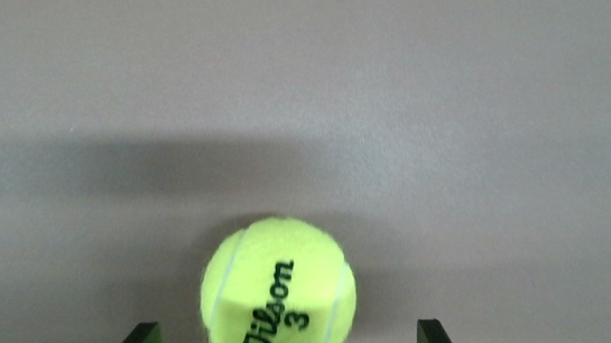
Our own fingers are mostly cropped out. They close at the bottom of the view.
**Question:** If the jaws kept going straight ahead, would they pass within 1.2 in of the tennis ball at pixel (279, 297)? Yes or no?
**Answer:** yes

